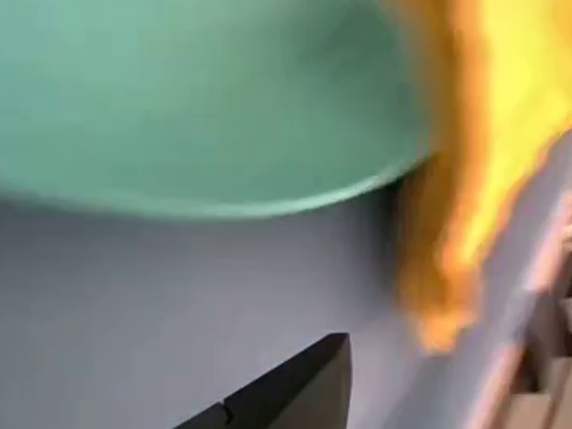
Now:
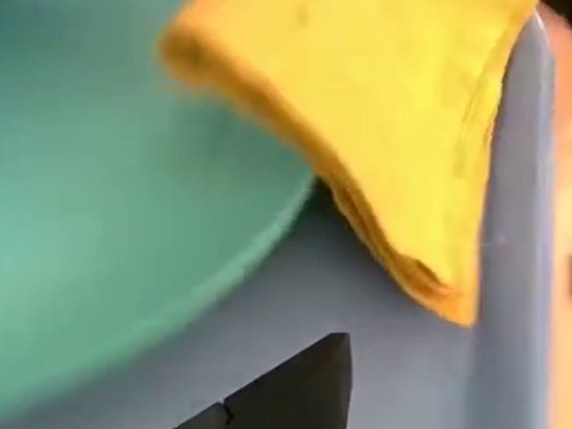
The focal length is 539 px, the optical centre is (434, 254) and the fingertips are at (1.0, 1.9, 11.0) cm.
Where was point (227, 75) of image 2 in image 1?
[448, 10]
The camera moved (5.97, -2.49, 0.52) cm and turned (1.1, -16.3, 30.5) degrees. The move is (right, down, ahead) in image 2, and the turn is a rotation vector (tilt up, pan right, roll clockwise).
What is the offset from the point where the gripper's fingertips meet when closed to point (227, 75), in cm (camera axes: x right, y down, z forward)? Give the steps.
Match in image 1: (448, 10)
Lens distortion: small
Without the rotation = (448, 10) rotated by (-1.1, 16.3, -30.5) degrees = (471, 5)
Parallax in x = 471 - 227 = 244 px
Pixels from centre = 471 - 434 = 37 px
Depth = (focal length · move right - pixels from centre · move ahead) / parallax = (539 · 5.97 - 37 · 0.52) / 244 = (3217.83 - 19.24) / 244 = 3198.59 / 244 = 13.1 cm
Right of the camera = (x - centre x) · depth / focal length = (227 - 434) · 13.1 / 539 = -5.0 cm
Down from the camera = (y - centre y) · depth / focal length = (75 - 254) · 13.1 / 539 = -4.4 cm
From the fingertips = (right, down, depth) - fingertips = (-5.0, -4.4, 13.1) - (1.0, 1.9, 11.0) = (-6.0, -6.3, 2.1) cm
Would closing now pinch that exact spot? no
